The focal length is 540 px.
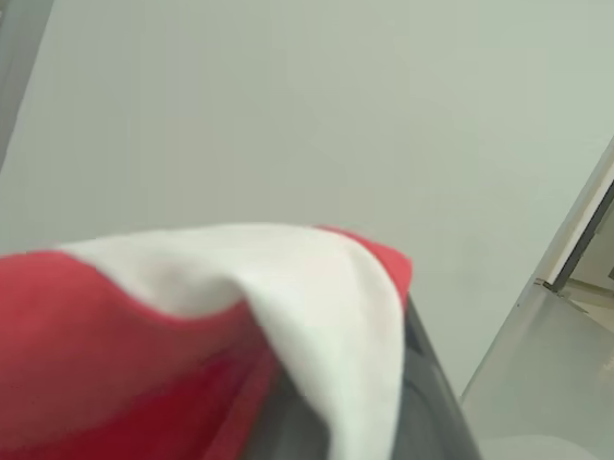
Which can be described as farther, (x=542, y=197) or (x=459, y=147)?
(x=542, y=197)

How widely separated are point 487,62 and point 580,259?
3.862 m

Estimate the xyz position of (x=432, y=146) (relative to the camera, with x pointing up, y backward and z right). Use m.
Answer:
(0.128, -0.807, 0.193)

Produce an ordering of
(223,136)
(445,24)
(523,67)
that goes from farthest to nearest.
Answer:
(523,67) > (445,24) > (223,136)

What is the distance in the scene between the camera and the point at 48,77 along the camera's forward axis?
532 mm

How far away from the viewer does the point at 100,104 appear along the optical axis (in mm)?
564

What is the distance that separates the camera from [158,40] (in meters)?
0.562

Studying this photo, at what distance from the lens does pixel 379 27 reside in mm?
673

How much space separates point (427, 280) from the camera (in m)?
0.936

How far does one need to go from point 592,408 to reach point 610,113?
5.945 ft

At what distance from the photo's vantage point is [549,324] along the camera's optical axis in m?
3.132

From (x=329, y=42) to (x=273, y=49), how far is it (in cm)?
7.4

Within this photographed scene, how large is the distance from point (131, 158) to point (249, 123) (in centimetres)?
14.3

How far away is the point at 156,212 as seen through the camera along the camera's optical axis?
0.646 metres

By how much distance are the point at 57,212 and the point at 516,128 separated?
70.4 centimetres

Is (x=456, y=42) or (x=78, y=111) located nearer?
(x=78, y=111)

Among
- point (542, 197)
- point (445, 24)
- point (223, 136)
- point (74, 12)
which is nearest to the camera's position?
point (74, 12)

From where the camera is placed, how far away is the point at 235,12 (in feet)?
1.920

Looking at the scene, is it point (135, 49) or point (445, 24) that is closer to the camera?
point (135, 49)

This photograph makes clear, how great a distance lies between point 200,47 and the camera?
0.585 meters

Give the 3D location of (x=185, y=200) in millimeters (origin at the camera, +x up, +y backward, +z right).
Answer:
(35, -657, -146)

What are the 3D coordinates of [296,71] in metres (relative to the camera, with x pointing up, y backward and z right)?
(0.193, -0.648, -0.012)

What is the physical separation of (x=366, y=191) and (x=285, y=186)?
0.135 m
